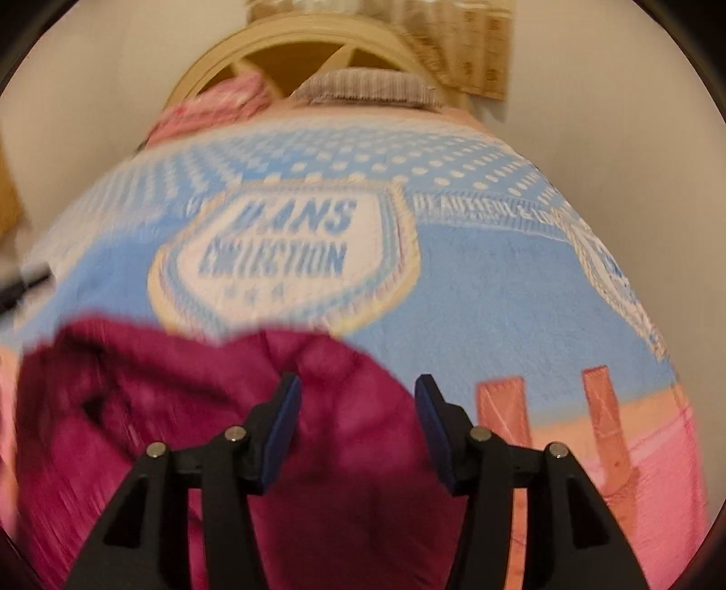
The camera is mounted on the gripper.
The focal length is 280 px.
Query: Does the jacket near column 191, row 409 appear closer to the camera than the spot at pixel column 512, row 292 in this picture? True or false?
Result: true
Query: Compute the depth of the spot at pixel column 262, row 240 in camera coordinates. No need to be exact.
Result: approximately 315 mm
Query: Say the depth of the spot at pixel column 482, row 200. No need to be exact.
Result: approximately 384 mm
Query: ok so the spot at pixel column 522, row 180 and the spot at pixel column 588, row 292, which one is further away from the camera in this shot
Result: the spot at pixel column 522, row 180
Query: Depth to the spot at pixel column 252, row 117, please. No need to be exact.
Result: approximately 905 mm
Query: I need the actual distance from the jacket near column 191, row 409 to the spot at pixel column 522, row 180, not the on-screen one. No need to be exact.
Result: approximately 664 mm
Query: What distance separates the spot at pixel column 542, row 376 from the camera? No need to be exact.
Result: approximately 197 mm
